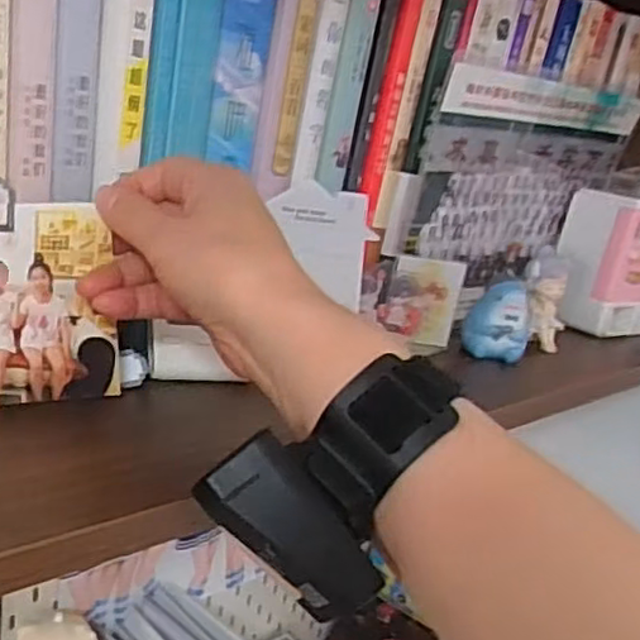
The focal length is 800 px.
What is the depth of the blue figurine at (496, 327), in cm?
53.8
